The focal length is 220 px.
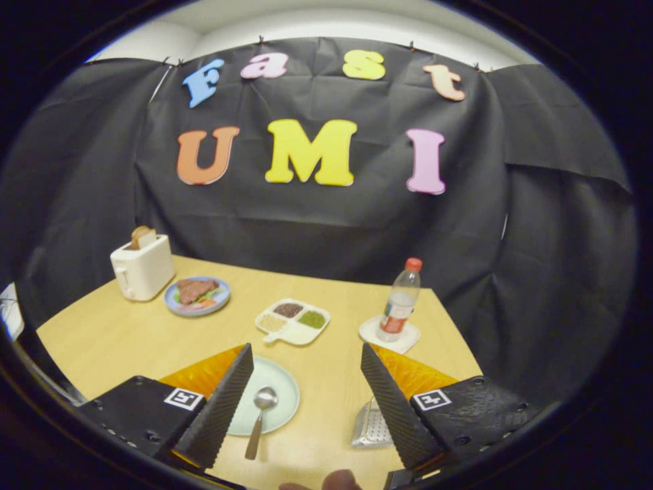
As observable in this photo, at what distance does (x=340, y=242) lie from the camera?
866mm

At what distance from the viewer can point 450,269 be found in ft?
2.741

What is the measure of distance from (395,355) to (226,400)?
0.104 meters

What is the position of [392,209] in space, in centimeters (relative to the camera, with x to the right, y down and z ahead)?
(26.1, -15.8, 82.5)

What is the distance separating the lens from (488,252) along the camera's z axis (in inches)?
30.81

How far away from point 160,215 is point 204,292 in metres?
0.701

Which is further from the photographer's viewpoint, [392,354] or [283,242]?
[283,242]

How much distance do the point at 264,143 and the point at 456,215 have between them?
0.866 m

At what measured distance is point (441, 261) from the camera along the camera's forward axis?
838 mm

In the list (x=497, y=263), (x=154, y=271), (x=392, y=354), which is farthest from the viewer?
(x=497, y=263)

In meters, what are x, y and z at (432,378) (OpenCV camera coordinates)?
(0.057, 0.079, 0.084)

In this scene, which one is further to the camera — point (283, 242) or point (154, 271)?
point (283, 242)

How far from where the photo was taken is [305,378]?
33.8 cm

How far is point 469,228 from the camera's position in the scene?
31.02 inches

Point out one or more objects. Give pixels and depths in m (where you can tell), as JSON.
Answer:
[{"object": "white toaster", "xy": [141, 267], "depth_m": 0.436}, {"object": "divided white dish", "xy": [292, 320], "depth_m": 0.502}, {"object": "metal spoon", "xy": [260, 412]}, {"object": "pale green plate", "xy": [279, 384], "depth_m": 0.294}, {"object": "bottle", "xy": [400, 304], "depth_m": 0.421}, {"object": "wire cutlery holder", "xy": [371, 426]}]

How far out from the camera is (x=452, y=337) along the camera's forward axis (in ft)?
1.498

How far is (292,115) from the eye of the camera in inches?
29.96

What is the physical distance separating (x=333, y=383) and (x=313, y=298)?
0.345 metres
